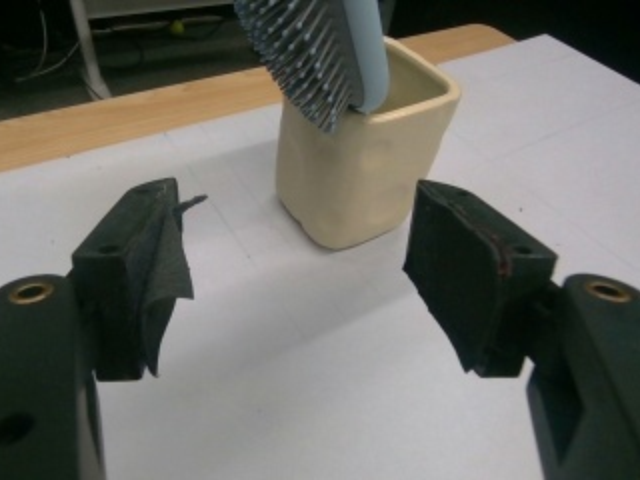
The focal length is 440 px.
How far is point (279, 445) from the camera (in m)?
0.215
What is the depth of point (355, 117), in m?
0.215
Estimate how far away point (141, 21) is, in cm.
188.7
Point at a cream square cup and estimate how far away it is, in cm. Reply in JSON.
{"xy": [353, 171], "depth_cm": 23.7}
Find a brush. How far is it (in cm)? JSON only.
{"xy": [317, 37], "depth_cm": 16.1}
